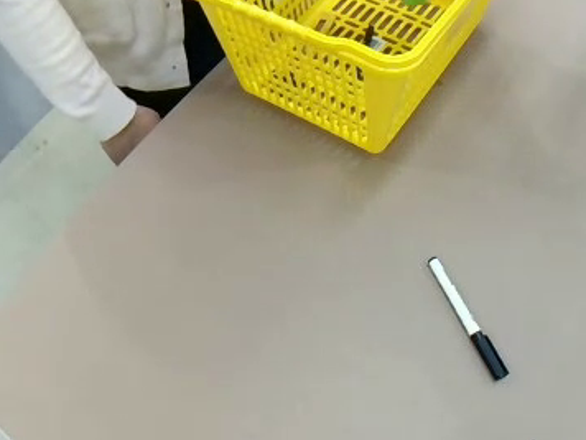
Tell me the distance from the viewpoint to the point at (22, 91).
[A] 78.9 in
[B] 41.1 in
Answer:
[A] 78.9 in
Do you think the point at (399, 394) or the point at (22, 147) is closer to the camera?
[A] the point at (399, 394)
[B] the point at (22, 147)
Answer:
[A] the point at (399, 394)
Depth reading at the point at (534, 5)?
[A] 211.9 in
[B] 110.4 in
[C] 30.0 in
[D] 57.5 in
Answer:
[C] 30.0 in
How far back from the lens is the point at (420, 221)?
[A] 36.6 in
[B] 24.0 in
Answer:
[B] 24.0 in
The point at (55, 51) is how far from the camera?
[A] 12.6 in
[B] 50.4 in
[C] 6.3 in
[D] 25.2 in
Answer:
[D] 25.2 in
